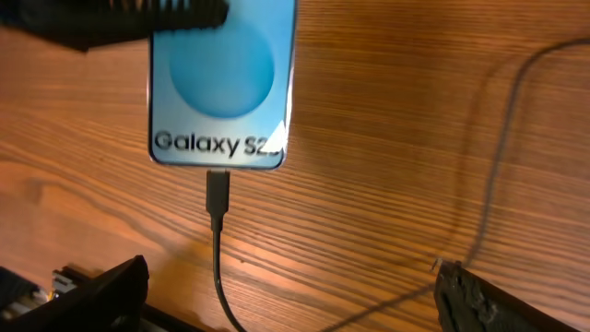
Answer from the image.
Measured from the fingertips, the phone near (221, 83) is 97mm away.
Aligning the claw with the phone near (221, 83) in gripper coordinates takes 35mm left and 47mm up.
